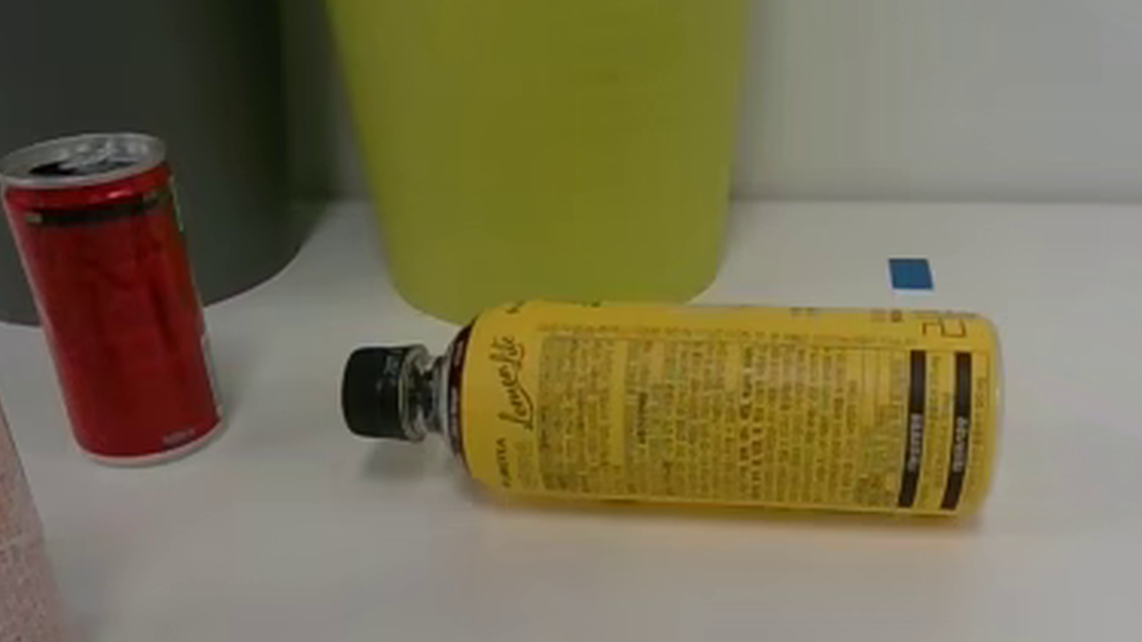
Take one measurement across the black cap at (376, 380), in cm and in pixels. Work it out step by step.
Physical span ≈ 2.9 cm
Opposite edges: (376, 348), (376, 436)
Apparent span = 436 - 348 = 88 px
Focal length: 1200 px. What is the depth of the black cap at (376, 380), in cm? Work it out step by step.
Distance = focal length × physical span / apparent span = 1200 × 2.9 / 88 = 39.5 cm
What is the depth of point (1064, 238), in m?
0.60
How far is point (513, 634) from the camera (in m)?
0.34
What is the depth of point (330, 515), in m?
0.39
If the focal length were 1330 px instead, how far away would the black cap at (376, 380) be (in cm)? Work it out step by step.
Distance = focal length × physical span / apparent span = 1330 × 2.9 / 88 = 43.8 cm
